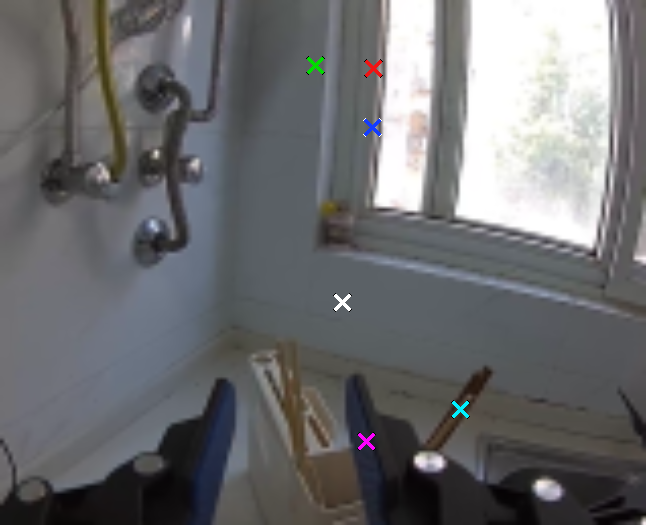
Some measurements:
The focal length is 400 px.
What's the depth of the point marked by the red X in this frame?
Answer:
The camera is 24.6 inches from the point marked by the red X.
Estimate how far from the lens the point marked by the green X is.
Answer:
The point marked by the green X sits about 23.0 inches away.
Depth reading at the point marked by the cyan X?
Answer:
Around 8.6 inches.
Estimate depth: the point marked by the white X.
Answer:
26.1 inches, roughly.
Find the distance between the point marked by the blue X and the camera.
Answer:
25.7 inches from the camera.
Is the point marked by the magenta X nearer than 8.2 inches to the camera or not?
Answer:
Yes.
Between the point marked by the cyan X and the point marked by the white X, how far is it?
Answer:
17.7 inches
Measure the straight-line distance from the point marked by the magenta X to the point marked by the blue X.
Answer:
~24.9 inches
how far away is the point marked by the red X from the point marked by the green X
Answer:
Straight line: 4.3 inches.
